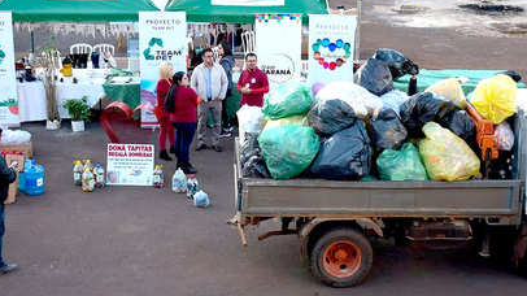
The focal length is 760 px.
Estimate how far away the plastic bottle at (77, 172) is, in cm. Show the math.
Edge pixels: (79, 159), (75, 185)
Physical size ≈ 34.1 cm
Size in pixels = √((79 - 75)² + (185 - 159)²) = 26 px
Depth = focal length × physical size / size in pixels = 760 × 34.1 / 26 = 996.8 cm
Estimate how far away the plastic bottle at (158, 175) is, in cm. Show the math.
Edge pixels: (158, 164), (158, 188)
Physical size ≈ 31.0 cm
Size in pixels = 188 - 164 = 24 px
Depth = focal length × physical size / size in pixels = 760 × 31.0 / 24 = 981.7 cm
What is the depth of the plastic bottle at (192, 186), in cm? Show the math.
Edge pixels: (193, 174), (192, 198)
Physical size ≈ 30.4 cm
Size in pixels = √((193 - 192)² + (198 - 174)²) = 24 px
Depth = focal length × physical size / size in pixels = 760 × 30.4 / 24 = 962.7 cm
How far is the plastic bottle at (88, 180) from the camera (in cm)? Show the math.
Edge pixels: (88, 167), (88, 192)
Physical size ≈ 31.5 cm
Size in pixels = 192 - 167 = 25 px
Depth = focal length × physical size / size in pixels = 760 × 31.5 / 25 = 957.6 cm
